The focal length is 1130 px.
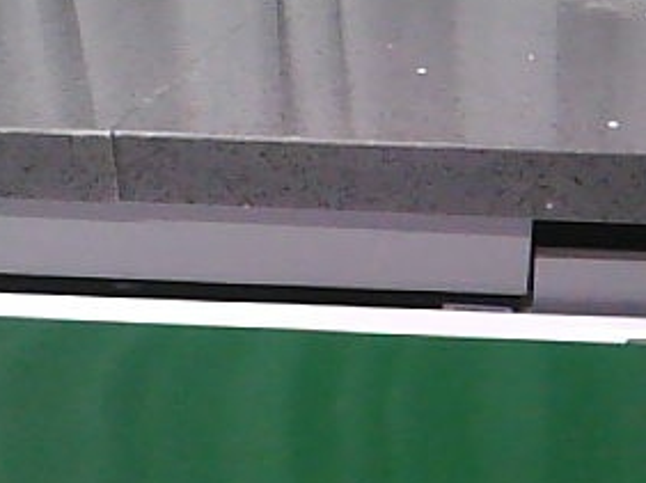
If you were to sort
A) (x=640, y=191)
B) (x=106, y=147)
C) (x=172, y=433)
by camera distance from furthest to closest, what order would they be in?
(x=106, y=147), (x=640, y=191), (x=172, y=433)

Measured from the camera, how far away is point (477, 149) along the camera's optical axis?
572mm

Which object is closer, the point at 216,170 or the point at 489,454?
the point at 489,454

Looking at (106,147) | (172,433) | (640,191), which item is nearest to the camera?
(172,433)

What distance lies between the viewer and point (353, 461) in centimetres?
34.9

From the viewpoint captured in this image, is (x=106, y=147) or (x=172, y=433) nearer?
(x=172, y=433)

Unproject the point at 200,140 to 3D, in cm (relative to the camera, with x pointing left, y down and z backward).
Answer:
(6.2, -5.1, -59.5)

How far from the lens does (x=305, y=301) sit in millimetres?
639

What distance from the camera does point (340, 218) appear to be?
610 millimetres

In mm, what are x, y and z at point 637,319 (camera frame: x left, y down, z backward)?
(-171, 42, -602)

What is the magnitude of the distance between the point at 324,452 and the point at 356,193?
0.256 metres

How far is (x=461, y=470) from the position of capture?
0.341 m

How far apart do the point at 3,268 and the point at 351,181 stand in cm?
20.9

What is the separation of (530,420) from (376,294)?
267mm

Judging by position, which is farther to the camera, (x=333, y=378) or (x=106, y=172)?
(x=106, y=172)

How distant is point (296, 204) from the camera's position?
600mm

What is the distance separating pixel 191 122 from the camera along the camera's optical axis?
618mm

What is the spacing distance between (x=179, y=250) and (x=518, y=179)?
0.192 m

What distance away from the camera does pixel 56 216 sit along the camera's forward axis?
2.081 ft

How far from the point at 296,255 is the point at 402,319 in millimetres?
69

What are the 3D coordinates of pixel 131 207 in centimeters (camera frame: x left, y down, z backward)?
(10.3, -1.8, -62.5)

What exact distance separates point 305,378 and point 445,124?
25.1 centimetres

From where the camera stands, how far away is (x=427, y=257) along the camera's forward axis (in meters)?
0.612
